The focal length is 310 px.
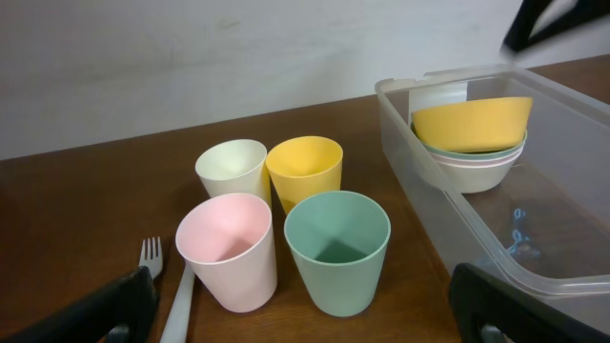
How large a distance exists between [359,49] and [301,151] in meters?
0.329

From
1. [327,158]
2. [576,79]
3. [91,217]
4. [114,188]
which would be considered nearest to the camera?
[327,158]

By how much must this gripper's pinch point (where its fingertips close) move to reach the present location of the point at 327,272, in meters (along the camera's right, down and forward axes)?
(0.015, 0.032, 0.109)

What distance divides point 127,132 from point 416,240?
558 mm

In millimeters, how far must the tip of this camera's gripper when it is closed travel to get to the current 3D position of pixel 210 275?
149

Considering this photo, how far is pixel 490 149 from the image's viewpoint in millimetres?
305

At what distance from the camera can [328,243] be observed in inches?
11.06

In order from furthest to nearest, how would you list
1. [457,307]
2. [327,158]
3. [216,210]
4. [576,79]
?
[576,79] → [327,158] → [216,210] → [457,307]

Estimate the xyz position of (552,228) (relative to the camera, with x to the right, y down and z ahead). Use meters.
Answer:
(0.242, 0.055, 0.301)

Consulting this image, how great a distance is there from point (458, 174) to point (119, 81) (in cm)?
56.1

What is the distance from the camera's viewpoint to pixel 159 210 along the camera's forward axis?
0.403 meters

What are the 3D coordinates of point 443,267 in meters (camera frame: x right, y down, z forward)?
(0.126, 0.087, 0.281)

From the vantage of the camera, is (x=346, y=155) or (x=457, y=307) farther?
(x=346, y=155)

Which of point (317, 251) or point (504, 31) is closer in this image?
point (317, 251)

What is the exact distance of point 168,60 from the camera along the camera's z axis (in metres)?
0.536

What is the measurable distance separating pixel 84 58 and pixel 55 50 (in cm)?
4.1

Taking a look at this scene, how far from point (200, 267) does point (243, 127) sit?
39.0cm

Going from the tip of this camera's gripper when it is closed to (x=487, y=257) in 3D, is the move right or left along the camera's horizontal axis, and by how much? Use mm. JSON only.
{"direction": "right", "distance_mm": 110}

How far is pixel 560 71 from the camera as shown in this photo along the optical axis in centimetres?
60.8

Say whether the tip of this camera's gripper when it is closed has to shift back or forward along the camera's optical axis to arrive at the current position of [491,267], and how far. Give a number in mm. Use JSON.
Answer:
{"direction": "forward", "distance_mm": 89}

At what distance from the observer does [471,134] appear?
305 mm

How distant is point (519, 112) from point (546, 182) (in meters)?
0.114

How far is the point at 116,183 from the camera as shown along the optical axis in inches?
18.55

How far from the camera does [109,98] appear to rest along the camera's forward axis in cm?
55.6

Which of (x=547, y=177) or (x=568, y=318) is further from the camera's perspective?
(x=547, y=177)

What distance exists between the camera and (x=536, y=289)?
0.531 feet

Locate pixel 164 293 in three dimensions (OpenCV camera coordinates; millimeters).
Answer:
(-136, 117, 295)
